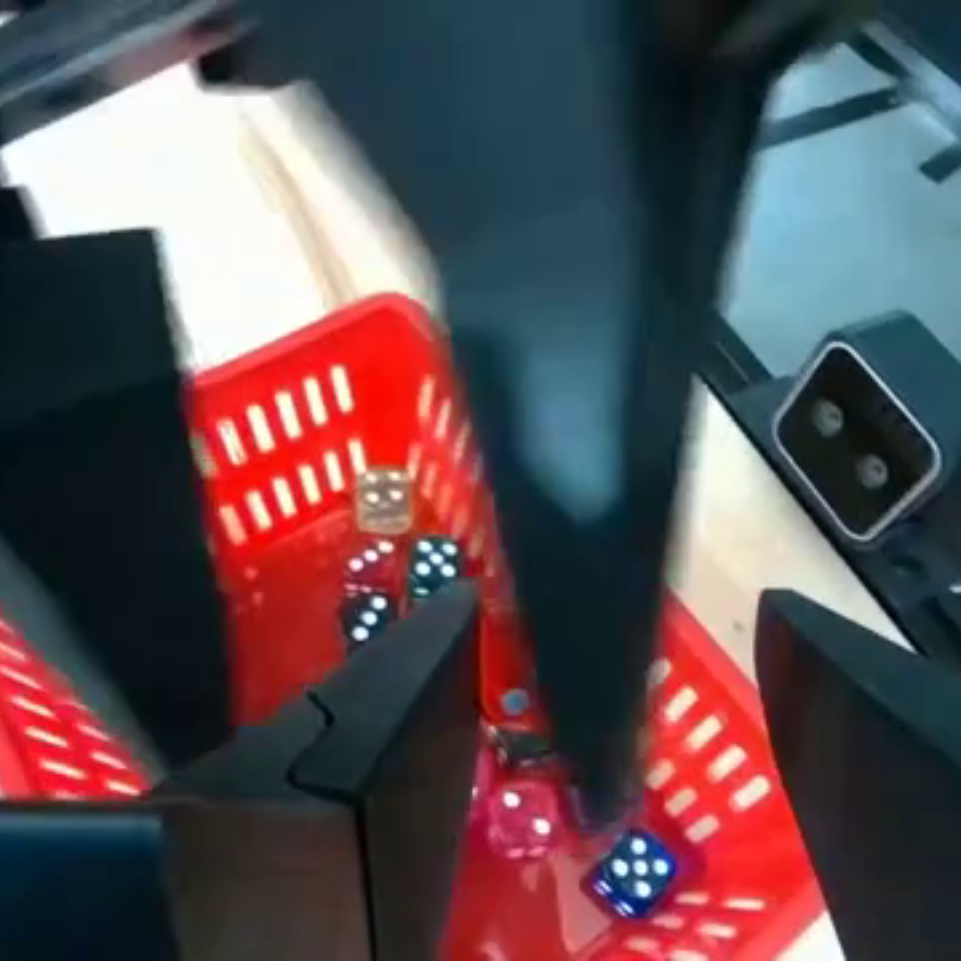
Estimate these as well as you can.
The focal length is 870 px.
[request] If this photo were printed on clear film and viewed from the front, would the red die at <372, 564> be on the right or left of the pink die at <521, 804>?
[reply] Left
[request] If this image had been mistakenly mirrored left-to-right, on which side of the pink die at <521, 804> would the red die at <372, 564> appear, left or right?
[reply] Right
